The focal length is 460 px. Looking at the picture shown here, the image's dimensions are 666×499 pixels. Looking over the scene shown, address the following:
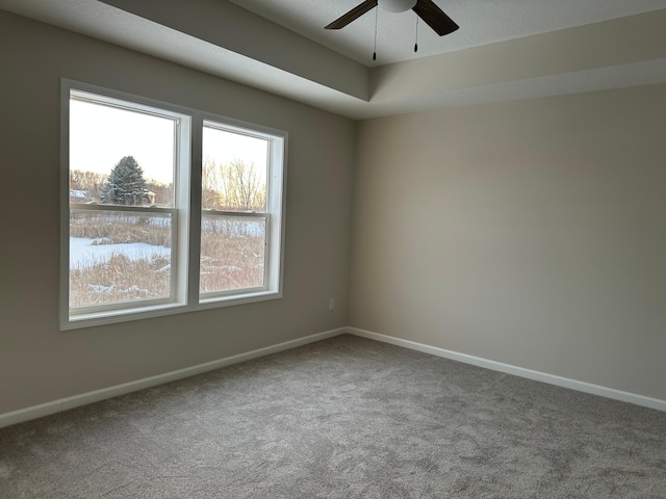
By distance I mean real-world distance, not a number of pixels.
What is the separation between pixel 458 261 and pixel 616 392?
1.64 metres

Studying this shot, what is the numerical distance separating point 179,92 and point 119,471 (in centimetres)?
257

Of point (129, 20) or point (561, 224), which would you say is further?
point (561, 224)

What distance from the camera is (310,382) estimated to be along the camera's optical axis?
3678 mm

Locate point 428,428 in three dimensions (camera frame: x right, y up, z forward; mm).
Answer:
(601, -1133, 2932)

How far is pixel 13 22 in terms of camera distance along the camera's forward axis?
2648 millimetres

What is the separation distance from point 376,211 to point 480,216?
1.16 metres

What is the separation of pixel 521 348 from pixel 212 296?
273 centimetres

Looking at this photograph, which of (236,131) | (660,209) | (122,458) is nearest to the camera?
(122,458)

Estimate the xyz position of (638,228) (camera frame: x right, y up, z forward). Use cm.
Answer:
(231, 16, 351)

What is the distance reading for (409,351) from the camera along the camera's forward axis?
463cm

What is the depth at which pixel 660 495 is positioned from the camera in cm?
232

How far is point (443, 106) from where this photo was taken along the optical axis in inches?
172

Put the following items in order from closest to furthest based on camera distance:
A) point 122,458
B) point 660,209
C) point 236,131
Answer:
point 122,458
point 660,209
point 236,131

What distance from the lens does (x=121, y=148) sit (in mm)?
3311

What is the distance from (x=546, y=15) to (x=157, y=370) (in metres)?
3.71

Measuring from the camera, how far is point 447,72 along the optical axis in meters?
3.83

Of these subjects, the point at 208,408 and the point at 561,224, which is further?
the point at 561,224

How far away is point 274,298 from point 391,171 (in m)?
1.81

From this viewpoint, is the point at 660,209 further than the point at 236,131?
No

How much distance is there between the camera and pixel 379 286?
16.5 ft

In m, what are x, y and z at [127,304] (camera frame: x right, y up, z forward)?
(-1.50, -0.40, 3.39)

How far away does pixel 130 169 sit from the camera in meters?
3.38
